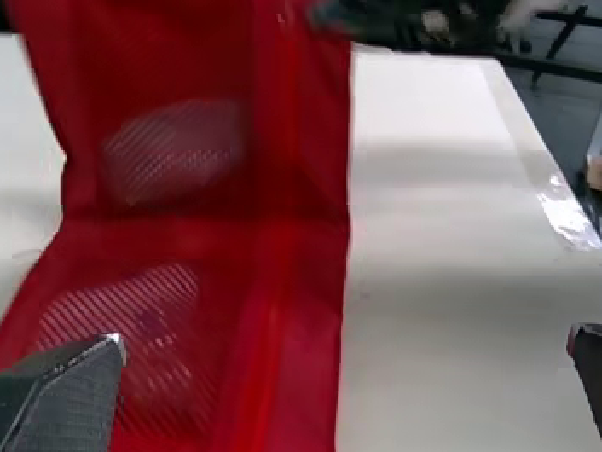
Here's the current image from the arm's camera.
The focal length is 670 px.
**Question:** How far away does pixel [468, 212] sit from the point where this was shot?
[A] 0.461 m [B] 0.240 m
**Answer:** A

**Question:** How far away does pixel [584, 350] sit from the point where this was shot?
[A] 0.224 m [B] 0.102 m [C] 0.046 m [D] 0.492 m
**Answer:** B

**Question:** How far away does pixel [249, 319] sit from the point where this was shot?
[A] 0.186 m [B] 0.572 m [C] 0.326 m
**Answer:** C

